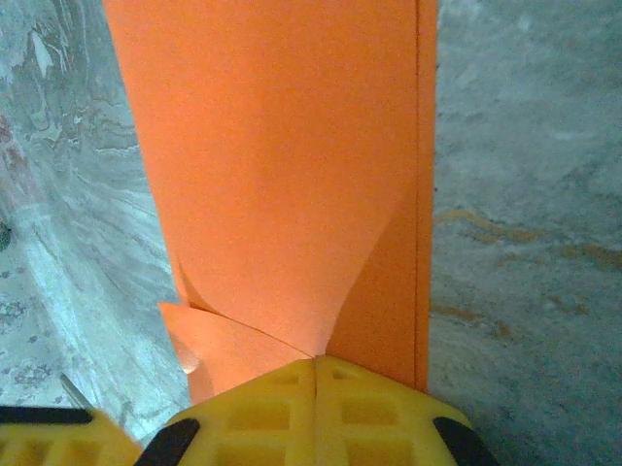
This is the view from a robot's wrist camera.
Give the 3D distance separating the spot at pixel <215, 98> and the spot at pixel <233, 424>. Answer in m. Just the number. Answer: 0.070
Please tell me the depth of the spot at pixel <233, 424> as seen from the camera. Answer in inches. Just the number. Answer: 2.6
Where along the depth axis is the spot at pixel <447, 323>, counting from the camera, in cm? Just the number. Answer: 6.4
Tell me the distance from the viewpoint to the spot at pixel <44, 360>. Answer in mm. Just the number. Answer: 630
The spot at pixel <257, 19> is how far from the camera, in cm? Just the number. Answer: 7.1
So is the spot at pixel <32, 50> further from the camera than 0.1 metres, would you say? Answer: Yes.
